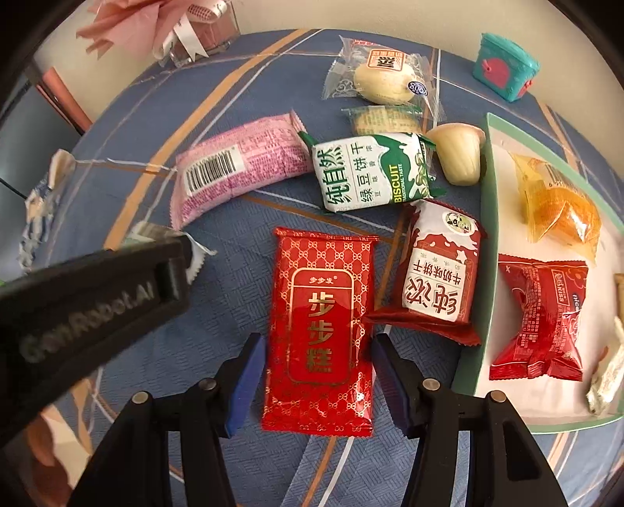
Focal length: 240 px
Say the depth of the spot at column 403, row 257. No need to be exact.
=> 0.12 m
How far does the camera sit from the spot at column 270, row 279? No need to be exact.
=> 0.12 m
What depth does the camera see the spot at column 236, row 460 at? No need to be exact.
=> 0.10 m
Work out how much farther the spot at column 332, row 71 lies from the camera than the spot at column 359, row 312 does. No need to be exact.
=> 0.05 m
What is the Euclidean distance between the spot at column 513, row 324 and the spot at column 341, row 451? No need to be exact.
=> 0.12 m
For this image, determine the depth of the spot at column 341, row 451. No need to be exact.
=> 0.09 m
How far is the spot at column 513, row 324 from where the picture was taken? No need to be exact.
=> 0.11 m
